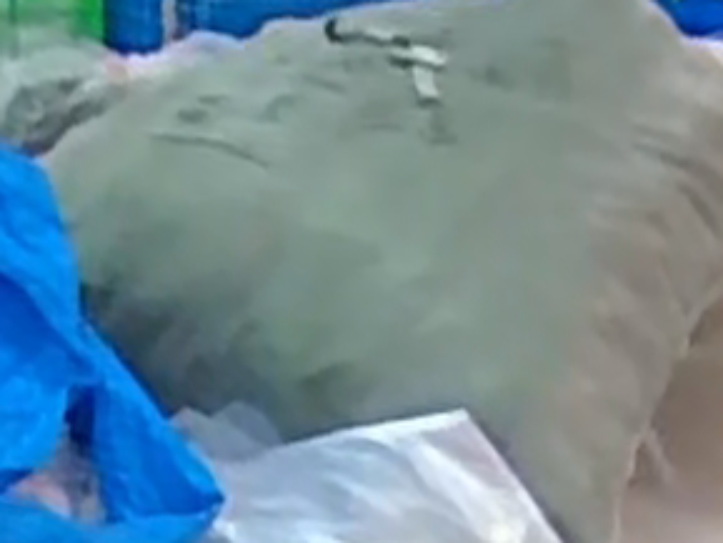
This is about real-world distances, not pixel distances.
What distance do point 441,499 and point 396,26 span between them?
54.7cm

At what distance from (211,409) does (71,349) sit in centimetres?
18.3

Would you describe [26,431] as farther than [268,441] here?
No

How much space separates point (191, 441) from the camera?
1.994 metres

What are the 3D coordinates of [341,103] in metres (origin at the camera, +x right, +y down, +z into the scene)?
(-0.022, -0.178, 2.077)

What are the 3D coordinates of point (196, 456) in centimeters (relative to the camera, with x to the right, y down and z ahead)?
(-16.6, 18.7, 195.1)

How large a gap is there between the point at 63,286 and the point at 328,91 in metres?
0.351

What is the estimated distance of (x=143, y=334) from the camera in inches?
87.57

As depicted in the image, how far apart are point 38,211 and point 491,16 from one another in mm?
633

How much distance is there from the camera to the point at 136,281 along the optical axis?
2.164 meters

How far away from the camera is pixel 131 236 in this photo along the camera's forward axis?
2.131 meters

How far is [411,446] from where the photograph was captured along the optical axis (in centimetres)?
200.3

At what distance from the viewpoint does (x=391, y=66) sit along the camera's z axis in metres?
2.133

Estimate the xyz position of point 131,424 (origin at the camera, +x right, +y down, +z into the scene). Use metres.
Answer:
(-0.225, 0.150, 1.892)

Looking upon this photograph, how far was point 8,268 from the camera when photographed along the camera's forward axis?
1.925 meters

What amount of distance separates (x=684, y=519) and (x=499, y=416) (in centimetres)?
24.1

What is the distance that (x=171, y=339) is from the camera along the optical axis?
2.231 metres

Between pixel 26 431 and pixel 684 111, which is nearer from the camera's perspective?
pixel 26 431

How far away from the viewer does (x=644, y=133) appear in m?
2.086

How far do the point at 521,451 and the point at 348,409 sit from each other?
0.608 ft

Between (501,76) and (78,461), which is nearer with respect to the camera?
(78,461)
